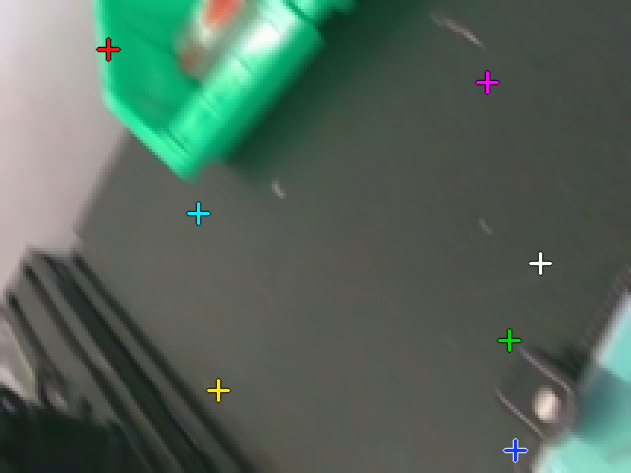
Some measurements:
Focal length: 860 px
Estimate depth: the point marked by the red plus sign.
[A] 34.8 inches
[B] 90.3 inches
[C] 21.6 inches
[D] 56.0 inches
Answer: C
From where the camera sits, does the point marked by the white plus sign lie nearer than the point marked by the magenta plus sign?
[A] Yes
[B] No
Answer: A
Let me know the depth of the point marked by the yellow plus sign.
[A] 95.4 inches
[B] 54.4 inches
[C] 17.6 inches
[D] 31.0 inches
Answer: C
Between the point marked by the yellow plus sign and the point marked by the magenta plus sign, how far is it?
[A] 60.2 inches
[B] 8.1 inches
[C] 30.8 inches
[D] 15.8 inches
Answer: B
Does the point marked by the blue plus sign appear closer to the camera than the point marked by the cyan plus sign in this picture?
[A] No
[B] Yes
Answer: B
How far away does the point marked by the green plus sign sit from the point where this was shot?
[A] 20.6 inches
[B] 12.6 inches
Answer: B
